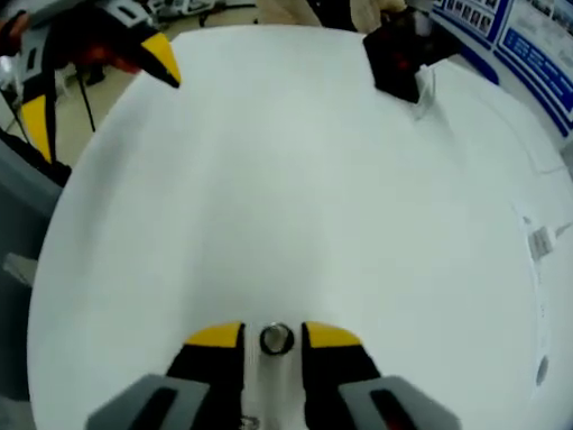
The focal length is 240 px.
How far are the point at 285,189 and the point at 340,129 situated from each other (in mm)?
96

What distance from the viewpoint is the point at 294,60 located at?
1.001 feet

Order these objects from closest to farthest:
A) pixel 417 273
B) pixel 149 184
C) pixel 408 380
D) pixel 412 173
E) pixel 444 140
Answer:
pixel 408 380
pixel 417 273
pixel 149 184
pixel 412 173
pixel 444 140

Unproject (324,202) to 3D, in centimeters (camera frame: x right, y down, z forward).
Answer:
(3.0, -1.0, 18.7)

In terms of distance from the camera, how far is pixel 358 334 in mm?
140

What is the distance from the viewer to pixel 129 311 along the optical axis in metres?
0.135

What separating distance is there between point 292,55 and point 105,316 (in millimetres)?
408

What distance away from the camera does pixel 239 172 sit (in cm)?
19.6

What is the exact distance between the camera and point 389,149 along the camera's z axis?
221mm

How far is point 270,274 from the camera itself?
15.8 centimetres

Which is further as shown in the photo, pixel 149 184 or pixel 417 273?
pixel 149 184

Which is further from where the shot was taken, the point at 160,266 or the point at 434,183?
the point at 434,183

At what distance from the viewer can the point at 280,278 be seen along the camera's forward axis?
6.16 inches

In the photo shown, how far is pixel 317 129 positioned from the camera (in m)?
0.227

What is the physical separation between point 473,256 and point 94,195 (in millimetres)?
375

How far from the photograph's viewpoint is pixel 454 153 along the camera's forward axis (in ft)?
0.759

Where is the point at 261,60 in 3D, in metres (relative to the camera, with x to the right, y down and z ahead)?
(-0.035, -0.236, 0.302)

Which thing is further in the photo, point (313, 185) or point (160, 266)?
point (313, 185)

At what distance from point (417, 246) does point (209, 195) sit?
6.96 inches

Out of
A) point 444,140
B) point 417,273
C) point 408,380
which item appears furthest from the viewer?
point 444,140

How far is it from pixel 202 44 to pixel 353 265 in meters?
0.453

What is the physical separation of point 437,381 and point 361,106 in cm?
29.3

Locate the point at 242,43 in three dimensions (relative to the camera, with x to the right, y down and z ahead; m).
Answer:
(-0.075, -0.311, 0.339)
